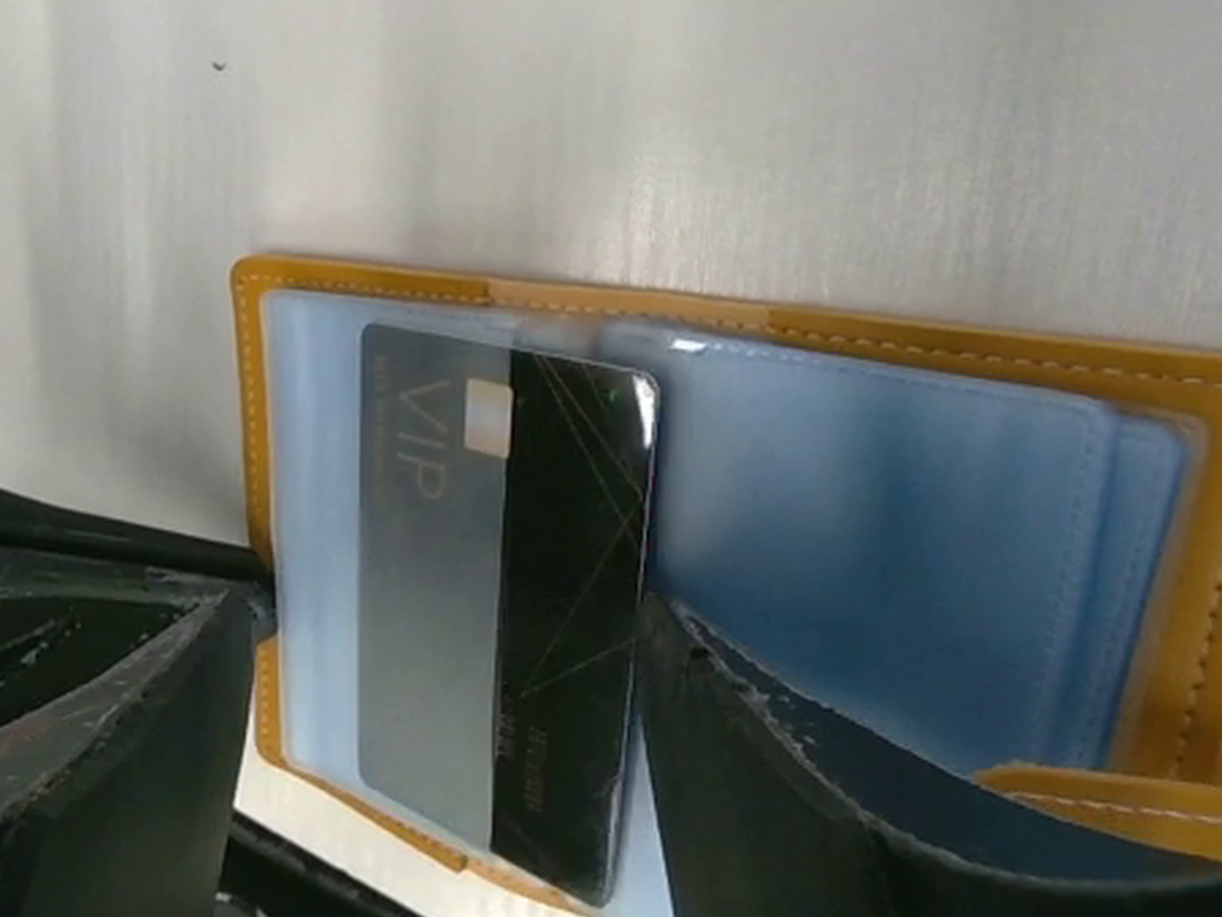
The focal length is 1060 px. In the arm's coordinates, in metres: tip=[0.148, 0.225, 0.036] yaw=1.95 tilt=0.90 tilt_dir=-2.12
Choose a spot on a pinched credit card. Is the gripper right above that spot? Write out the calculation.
Pinched credit card: pixel (506, 463)
Spot straight below the gripper: (515, 589)
Gap right in the image ≈ -0.002 m
Gap up in the image ≈ 0.019 m
Image right, in the arm's axes = (cos(yaw), sin(yaw)) = (cos(1.95), sin(1.95)) = (-0.370, 0.929)
Image up, in the arm's axes = (-sin(yaw), cos(yaw)) = (-0.929, -0.370)
Move = gap right × image right + gap up × image up = -0.002 × (-0.370, 0.929) + 0.019 × (-0.929, -0.370) = (-0.017, -0.009) m
Target = tip + move = (0.148, 0.225) + (-0.017, -0.009) = (0.131, 0.216) m
Length of the move = √((-0.017)² + (-0.009)²) = 0.019 m
Lined up (within 0.02 m)? 0.019 < 0.02, so yes
